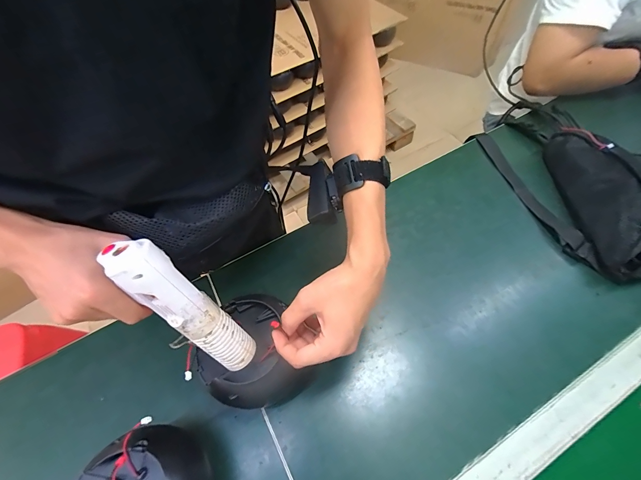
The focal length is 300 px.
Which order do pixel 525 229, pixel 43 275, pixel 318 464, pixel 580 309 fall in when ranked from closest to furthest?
pixel 43 275 → pixel 318 464 → pixel 580 309 → pixel 525 229

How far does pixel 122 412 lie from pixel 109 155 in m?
0.353

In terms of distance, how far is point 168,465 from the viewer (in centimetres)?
29.6

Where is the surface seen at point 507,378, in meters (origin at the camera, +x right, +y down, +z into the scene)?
(0.242, 0.178, 0.391)

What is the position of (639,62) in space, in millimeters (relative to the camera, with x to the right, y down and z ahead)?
(653, -363, 620)

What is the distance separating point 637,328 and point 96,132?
2.100ft

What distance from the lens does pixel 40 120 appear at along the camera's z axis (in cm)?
20.1

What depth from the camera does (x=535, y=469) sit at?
0.337m

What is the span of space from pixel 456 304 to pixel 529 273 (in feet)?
0.416

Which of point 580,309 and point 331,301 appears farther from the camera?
point 580,309

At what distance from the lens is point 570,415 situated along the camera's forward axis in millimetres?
361

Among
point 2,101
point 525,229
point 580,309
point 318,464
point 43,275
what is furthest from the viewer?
point 525,229

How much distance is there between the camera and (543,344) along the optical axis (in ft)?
1.325

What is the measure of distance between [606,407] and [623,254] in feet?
0.684

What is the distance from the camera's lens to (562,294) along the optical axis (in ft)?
1.442

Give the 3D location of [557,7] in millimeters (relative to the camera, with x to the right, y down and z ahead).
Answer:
(462, -454, 592)

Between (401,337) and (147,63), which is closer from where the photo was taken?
(147,63)

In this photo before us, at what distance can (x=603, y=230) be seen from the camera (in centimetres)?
45.2

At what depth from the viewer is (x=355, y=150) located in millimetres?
304

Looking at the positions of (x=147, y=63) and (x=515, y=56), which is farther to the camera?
(x=515, y=56)

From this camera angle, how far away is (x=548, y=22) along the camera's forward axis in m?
0.606

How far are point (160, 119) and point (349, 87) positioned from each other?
17.3cm

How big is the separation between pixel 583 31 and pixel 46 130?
860mm
